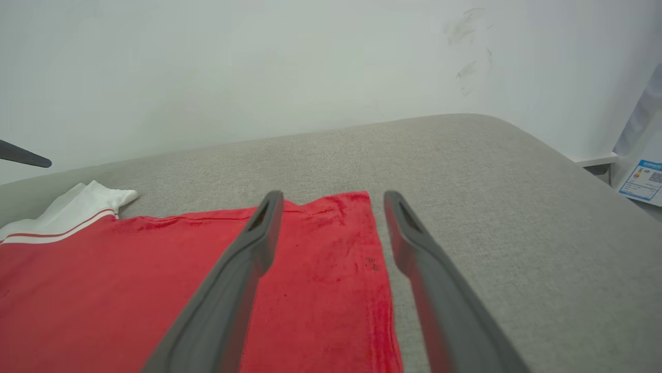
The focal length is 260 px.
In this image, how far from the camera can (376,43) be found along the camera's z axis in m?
0.527

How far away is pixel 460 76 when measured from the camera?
1.869 feet

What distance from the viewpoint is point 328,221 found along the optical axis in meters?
0.241

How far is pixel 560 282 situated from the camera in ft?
0.594

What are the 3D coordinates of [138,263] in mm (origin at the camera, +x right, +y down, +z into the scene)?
(-176, 73, 230)

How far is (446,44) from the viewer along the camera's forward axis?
1.742 feet

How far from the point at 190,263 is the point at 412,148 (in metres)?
0.292

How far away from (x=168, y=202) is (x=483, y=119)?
0.500m

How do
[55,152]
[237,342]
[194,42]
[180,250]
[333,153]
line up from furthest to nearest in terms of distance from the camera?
[55,152], [194,42], [333,153], [180,250], [237,342]

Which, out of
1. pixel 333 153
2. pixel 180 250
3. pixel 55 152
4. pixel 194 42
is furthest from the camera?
pixel 55 152

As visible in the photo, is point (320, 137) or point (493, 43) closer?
point (320, 137)

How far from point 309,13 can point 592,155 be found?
855mm

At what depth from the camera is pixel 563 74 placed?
56.7 cm

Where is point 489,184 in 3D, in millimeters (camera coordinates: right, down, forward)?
(171, 0, 269)

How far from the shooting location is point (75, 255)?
0.250 metres

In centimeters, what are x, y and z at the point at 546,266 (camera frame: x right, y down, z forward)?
(16.9, 6.4, 19.2)

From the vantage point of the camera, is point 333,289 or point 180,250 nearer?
point 333,289

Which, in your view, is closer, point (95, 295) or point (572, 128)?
point (95, 295)

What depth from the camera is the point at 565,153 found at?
2.251 ft

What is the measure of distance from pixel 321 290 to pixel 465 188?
18.4 cm

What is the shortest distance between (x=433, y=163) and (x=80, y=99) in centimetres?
76.6

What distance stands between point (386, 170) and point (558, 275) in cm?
18.2

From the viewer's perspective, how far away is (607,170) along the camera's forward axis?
0.720 metres
